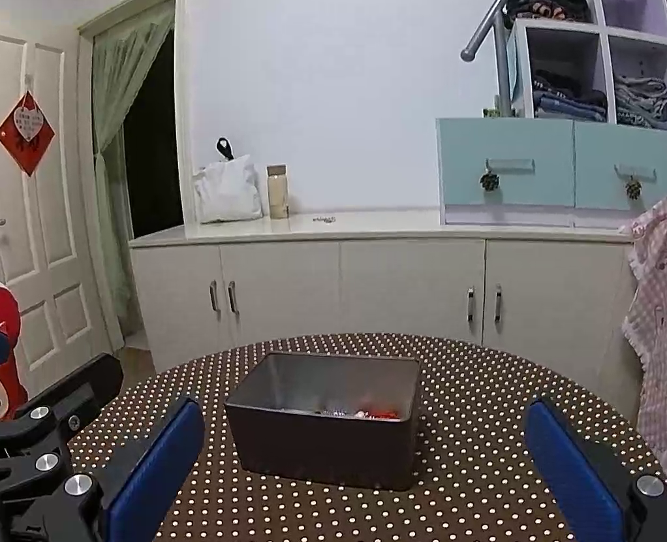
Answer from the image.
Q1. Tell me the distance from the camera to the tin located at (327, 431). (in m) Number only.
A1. 0.268

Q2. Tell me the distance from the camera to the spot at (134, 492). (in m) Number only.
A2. 0.070

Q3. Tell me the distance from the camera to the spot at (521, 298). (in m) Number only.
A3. 0.923

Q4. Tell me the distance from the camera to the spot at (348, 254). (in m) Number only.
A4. 1.037

